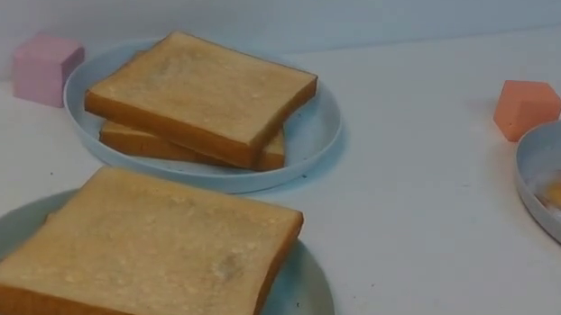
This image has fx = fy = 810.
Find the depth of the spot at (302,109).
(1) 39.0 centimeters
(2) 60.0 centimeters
(2) 60.0 centimeters
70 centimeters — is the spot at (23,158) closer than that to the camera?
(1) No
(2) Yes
(2) Yes
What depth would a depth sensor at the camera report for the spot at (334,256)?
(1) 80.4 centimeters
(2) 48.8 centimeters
(2) 48.8 centimeters
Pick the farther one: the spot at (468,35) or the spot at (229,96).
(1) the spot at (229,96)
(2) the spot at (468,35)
(2) the spot at (468,35)
